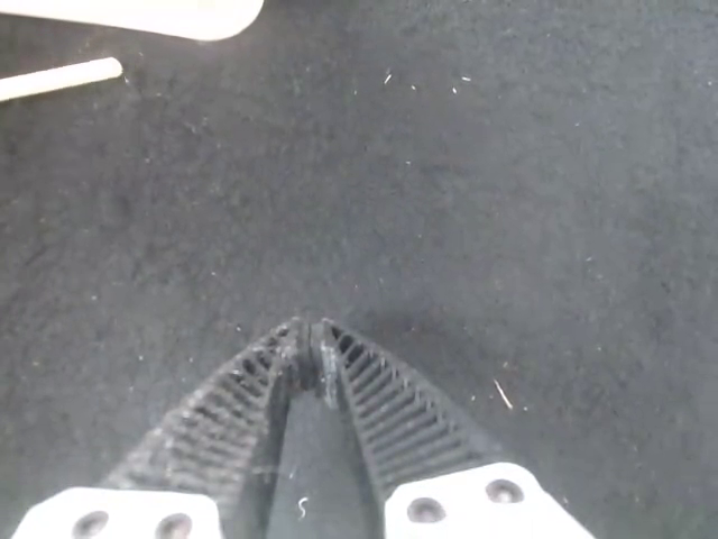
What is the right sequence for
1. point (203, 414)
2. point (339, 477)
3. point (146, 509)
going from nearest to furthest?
point (146, 509), point (203, 414), point (339, 477)

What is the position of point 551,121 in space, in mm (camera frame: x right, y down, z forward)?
(65, -46, 167)

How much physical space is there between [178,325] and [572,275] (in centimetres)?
11.9

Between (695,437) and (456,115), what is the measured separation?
0.12 m

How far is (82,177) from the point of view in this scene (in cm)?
15.2

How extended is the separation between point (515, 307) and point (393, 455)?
0.266 ft

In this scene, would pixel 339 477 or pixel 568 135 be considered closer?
pixel 339 477

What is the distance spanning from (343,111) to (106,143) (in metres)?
0.07

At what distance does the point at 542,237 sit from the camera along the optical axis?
0.16 m

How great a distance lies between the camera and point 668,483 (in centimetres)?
14.9

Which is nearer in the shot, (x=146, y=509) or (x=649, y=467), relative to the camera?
(x=146, y=509)

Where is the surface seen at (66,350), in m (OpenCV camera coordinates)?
(-0.080, 0.025, 0.143)

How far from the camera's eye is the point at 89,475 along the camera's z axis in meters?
0.14

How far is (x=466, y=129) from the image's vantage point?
0.16 metres

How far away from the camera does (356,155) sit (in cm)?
16.0

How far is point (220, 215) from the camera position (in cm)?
15.3

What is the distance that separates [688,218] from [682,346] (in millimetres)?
41

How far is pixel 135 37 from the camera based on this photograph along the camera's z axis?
0.530ft

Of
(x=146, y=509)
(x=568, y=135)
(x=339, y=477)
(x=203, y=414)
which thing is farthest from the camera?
(x=568, y=135)

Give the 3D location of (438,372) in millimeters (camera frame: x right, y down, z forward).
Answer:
(25, 32, 150)

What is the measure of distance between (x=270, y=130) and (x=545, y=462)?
128 millimetres

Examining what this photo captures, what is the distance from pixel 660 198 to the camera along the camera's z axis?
0.17 meters
